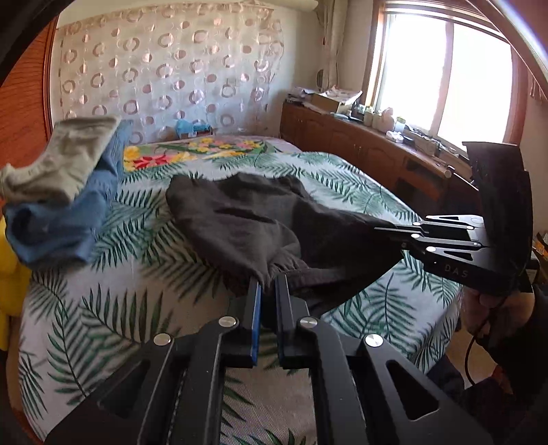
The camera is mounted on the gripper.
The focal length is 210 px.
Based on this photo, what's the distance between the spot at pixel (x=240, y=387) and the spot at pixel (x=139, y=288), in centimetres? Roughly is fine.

around 12 centimetres

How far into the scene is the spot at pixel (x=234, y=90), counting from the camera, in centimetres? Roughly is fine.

around 160 centimetres

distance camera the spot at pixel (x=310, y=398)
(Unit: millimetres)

around 116 millimetres

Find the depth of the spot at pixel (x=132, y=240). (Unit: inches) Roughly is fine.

around 8 inches

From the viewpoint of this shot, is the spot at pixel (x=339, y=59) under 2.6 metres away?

yep

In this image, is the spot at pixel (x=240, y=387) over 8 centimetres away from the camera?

yep

